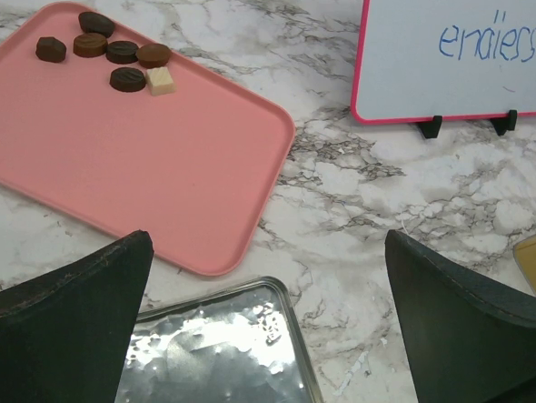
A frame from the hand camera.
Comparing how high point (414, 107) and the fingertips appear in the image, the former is higher.
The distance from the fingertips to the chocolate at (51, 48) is 374 mm.
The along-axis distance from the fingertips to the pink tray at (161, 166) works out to 195 mm.
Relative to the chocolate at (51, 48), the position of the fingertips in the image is lower.
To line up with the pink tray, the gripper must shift left.
